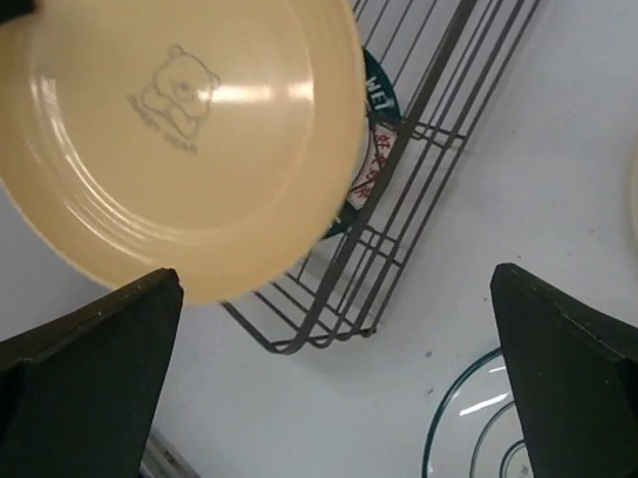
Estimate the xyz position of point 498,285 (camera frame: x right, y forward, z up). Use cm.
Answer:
(4.8, 14.3, -1.2)

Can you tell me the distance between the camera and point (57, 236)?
279 millimetres

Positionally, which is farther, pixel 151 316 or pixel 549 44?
pixel 549 44

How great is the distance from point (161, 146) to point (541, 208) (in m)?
0.256

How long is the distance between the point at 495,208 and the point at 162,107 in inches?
9.83

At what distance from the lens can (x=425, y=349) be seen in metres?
0.410

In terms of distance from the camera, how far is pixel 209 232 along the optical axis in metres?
0.266

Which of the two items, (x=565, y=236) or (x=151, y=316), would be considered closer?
(x=151, y=316)

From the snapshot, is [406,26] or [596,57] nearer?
[596,57]

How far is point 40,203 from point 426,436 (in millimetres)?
288

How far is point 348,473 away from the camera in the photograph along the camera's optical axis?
43.0 cm

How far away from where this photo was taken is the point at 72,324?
0.344ft

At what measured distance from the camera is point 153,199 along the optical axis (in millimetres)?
272

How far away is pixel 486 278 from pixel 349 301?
11.2 cm

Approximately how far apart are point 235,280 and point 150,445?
450mm

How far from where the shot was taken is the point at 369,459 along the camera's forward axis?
0.420 meters

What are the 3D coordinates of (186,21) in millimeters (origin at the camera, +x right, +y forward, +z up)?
(-61, 248, 100)

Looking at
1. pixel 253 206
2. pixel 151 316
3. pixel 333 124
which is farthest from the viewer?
pixel 253 206

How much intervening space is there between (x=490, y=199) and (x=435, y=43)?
0.546 feet

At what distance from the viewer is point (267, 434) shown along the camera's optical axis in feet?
1.652

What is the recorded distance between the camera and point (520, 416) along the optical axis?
0.412ft

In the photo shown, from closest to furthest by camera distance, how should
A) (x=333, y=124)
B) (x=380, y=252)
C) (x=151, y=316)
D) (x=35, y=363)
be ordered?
(x=35, y=363) < (x=151, y=316) < (x=333, y=124) < (x=380, y=252)

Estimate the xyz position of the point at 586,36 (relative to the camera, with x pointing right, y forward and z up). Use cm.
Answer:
(19.7, 37.8, 14.9)
